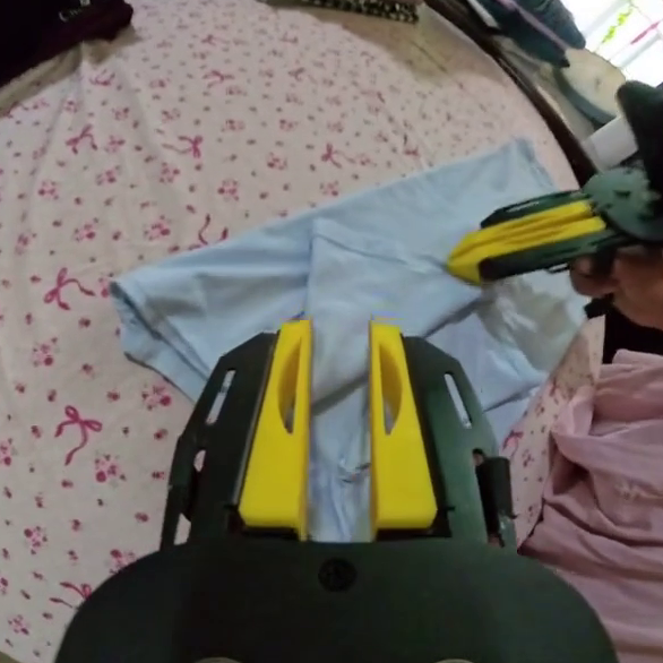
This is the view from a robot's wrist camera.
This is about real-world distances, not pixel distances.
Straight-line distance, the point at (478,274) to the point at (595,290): 10 centimeters.
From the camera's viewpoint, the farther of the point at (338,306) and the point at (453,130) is the point at (453,130).
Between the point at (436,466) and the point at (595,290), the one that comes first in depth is the point at (436,466).
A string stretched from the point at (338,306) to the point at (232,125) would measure 17 centimeters.
